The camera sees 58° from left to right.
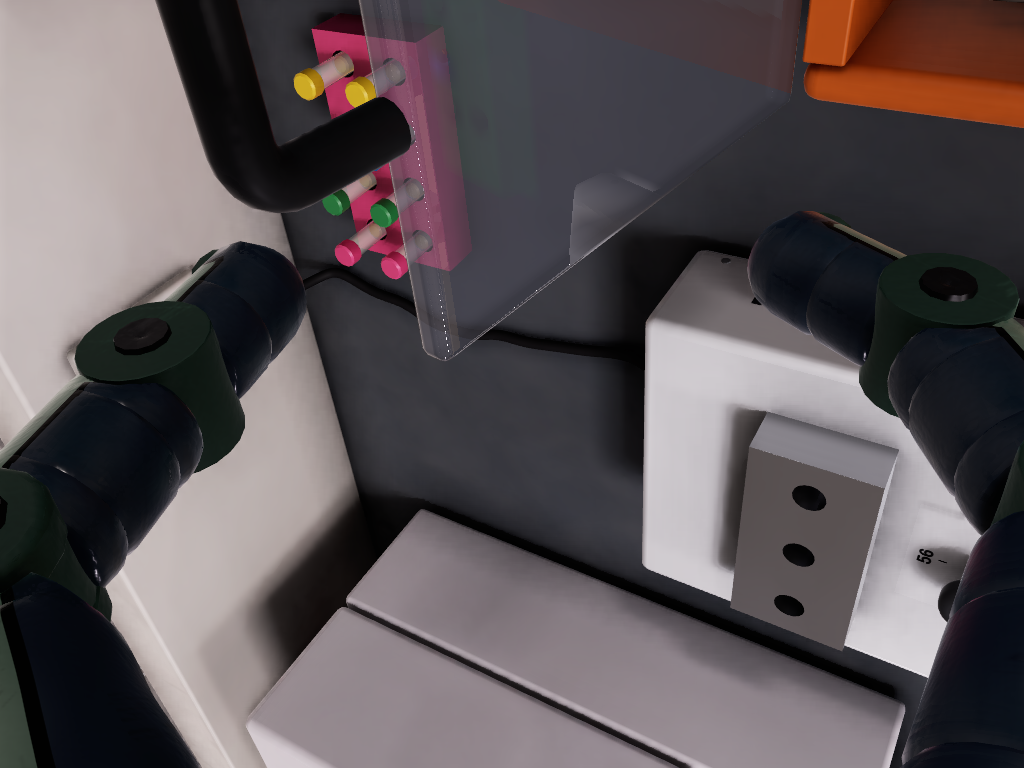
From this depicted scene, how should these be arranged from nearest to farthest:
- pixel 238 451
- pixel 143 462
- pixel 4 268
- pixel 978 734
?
pixel 978 734, pixel 143 462, pixel 4 268, pixel 238 451

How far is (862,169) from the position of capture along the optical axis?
0.357 metres

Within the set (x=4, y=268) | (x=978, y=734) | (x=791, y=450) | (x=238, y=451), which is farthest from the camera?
(x=238, y=451)

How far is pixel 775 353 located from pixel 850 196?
0.248ft

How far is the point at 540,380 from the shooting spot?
1.737 ft

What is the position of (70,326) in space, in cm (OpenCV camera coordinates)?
(-21.8, -2.8, 45.0)

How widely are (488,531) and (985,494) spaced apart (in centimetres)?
60.4

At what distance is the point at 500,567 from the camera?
618 millimetres

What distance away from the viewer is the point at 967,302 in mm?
73

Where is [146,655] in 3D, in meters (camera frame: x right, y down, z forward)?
(-0.241, 0.179, 0.602)

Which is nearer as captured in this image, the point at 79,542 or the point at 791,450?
the point at 79,542

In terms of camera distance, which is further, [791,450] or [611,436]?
[611,436]

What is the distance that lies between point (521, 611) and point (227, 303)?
0.530 metres

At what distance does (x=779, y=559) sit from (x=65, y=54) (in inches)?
15.06

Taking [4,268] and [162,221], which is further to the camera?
[162,221]

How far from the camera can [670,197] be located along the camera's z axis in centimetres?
41.0

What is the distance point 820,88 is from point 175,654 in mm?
511

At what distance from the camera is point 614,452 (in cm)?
53.4

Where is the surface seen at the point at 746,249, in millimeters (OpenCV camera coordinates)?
(104, -60, 406)

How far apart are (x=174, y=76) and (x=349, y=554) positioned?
397mm

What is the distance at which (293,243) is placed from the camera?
1.873 feet

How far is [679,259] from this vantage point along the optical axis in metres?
0.428

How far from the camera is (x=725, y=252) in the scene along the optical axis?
41.3 centimetres
